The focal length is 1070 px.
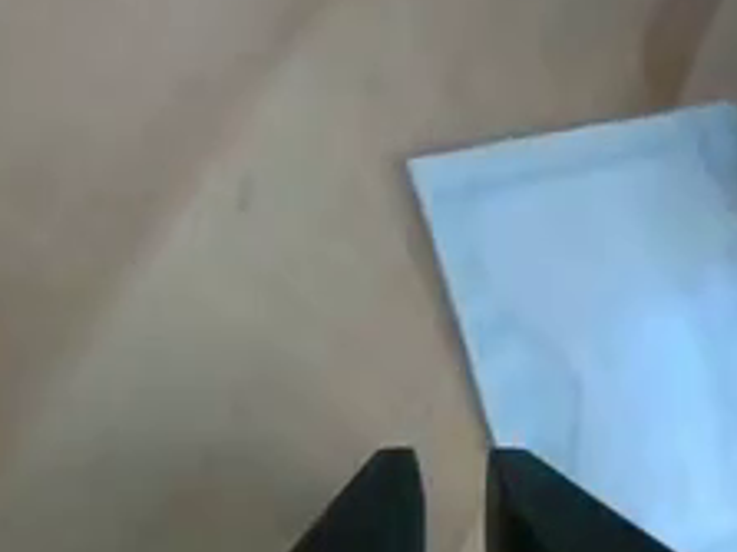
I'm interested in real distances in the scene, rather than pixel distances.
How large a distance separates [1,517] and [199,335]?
2.6 cm

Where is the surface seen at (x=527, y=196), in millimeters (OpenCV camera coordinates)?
(19, -10, 133)

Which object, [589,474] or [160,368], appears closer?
[160,368]

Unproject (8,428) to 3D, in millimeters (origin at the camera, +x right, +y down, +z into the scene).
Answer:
(-33, 14, 97)

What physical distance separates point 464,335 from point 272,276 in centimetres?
2.4

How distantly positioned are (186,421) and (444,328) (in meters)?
0.032

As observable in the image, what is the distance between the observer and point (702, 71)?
6.06 inches

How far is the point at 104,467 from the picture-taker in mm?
100

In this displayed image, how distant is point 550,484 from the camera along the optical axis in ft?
0.313

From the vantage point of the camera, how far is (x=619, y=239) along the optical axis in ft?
0.453

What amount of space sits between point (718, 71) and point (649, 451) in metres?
0.058

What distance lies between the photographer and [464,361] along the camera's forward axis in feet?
0.402

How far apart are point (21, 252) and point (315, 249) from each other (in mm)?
31

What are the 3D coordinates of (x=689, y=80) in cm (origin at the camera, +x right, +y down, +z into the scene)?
(4.5, -2.7, 15.2)

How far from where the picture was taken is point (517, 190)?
0.132 m

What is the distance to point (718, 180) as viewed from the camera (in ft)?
0.492

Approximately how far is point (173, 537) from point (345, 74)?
5.5 centimetres

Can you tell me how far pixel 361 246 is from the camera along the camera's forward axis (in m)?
0.120

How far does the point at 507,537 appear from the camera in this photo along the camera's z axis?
0.094 metres
